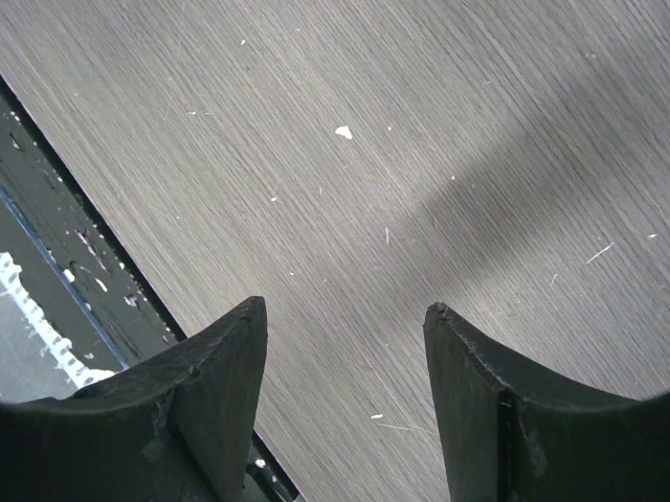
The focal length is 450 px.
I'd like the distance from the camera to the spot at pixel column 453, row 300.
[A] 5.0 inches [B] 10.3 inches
B
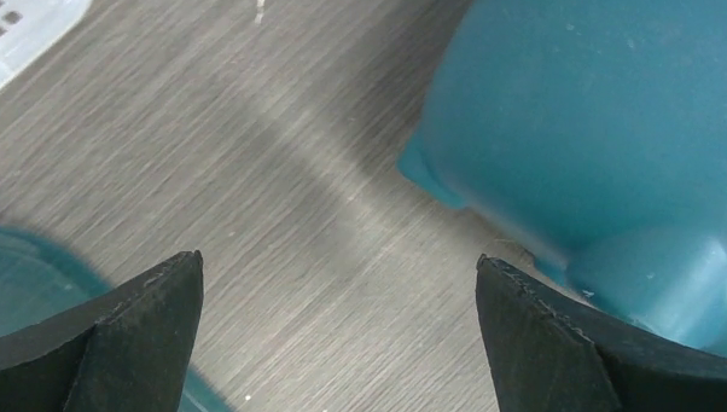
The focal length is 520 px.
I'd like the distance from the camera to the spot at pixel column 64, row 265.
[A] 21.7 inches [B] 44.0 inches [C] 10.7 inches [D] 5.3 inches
C
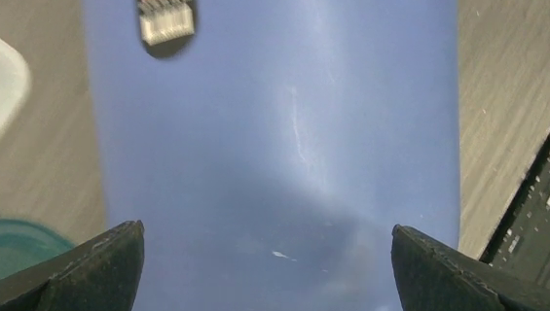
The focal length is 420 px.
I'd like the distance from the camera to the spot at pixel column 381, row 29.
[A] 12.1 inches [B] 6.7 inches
B
